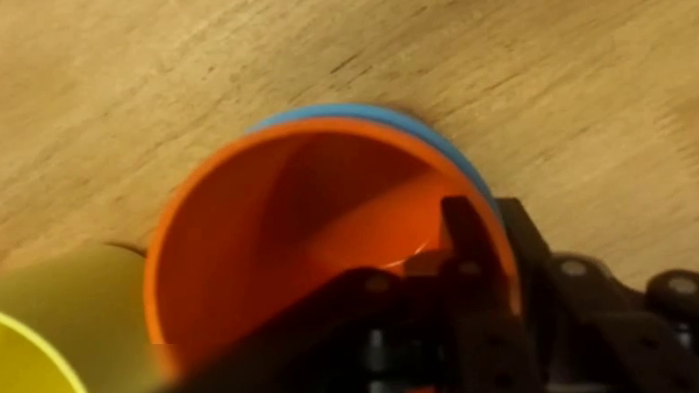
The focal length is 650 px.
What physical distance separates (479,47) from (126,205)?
5.64 inches

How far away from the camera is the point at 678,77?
8.33 inches

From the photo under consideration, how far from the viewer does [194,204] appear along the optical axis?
0.551 feet

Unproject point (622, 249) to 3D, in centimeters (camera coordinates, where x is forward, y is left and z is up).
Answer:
(22.8, -9.5, -1.8)

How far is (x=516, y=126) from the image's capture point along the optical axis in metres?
0.223

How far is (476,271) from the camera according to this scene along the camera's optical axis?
0.417 feet

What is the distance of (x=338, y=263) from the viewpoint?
0.237 metres

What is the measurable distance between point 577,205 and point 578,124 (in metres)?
0.028

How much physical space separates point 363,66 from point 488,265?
11.4 centimetres

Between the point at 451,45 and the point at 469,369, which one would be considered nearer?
the point at 469,369

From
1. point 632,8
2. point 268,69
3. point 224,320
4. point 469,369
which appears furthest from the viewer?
point 268,69

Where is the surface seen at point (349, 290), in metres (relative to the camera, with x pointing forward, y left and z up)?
(0.119, 0.000, -0.017)

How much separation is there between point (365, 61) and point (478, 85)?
0.131 ft

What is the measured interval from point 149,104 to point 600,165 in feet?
0.531

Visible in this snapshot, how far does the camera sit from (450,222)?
15.5cm

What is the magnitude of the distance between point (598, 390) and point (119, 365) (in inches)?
5.66

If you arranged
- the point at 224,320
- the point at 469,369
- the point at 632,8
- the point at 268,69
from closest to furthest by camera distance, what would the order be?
1. the point at 469,369
2. the point at 224,320
3. the point at 632,8
4. the point at 268,69

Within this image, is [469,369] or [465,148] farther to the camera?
[465,148]

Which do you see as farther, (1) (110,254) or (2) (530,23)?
(1) (110,254)

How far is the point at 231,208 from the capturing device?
0.626 ft

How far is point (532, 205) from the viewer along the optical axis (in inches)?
9.01

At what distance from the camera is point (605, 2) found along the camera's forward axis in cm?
20.9

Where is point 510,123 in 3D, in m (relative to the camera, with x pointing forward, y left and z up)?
(0.223, -0.055, 0.025)
